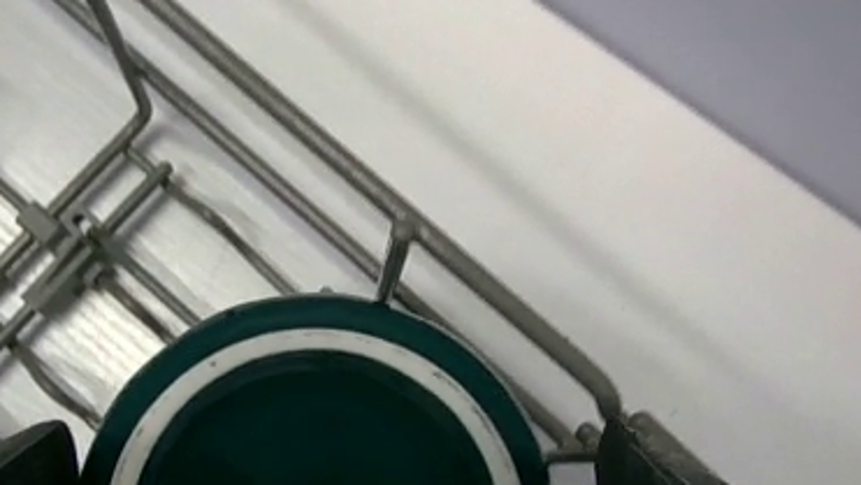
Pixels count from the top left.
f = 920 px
<question>To set a sponge in the same half of the image as the part of the dish rack near [203, 210], should the robot put it in the left or right half?</question>
<answer>left</answer>
<question>Is the horizontal gap from the dish rack near [203, 210] to the left edge bigger than half the image width?</question>
<answer>no</answer>
